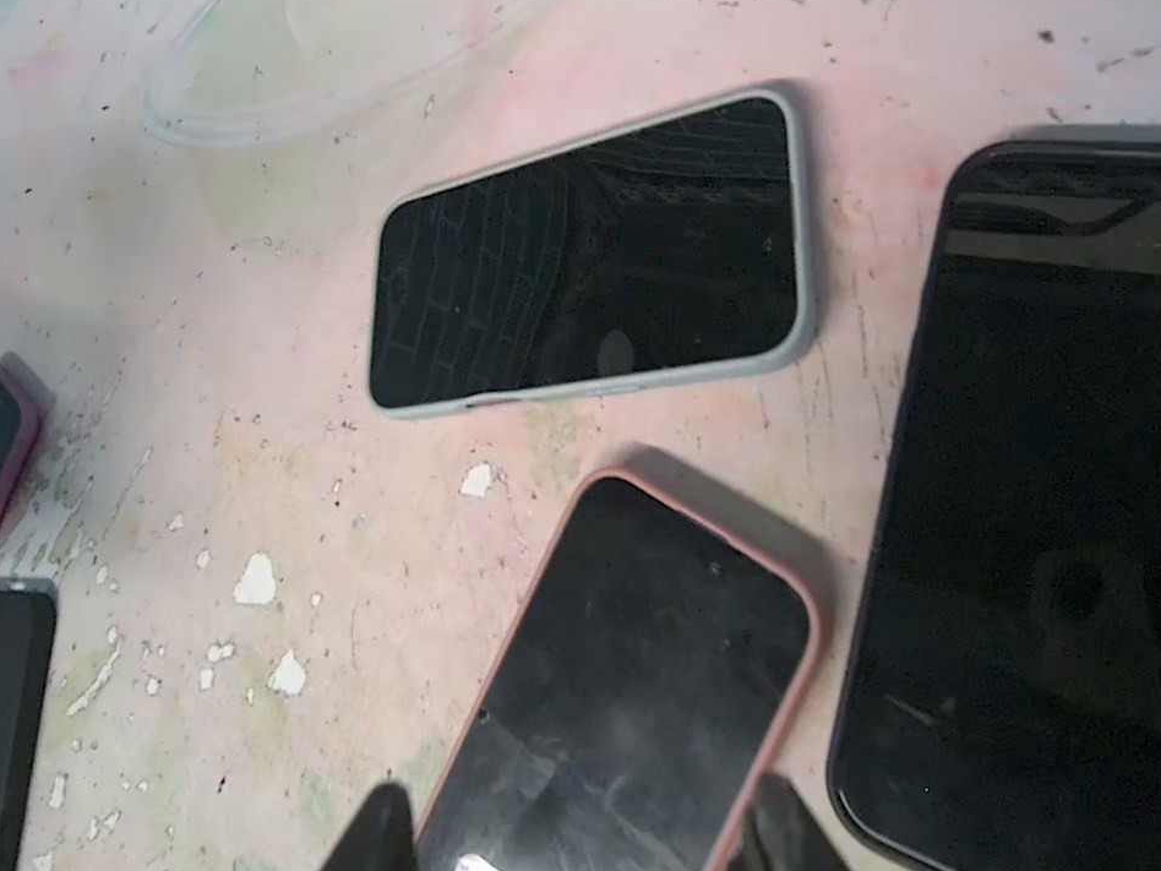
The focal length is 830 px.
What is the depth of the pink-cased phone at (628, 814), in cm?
21.3
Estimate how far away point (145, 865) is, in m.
0.294
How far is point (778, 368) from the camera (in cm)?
22.0
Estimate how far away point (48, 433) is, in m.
0.393
